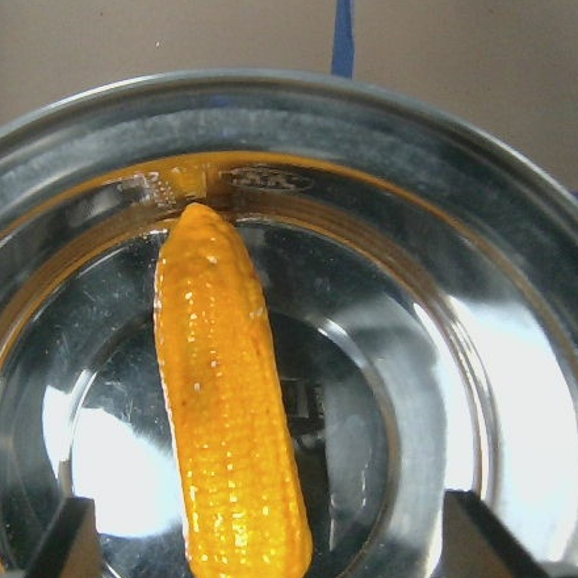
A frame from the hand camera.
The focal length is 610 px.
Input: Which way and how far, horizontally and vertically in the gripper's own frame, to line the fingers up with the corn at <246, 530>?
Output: 4 mm to the left and 25 mm down.
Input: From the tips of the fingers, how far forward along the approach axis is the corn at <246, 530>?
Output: About 40 mm.
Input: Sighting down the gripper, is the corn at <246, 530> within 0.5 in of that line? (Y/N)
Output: N
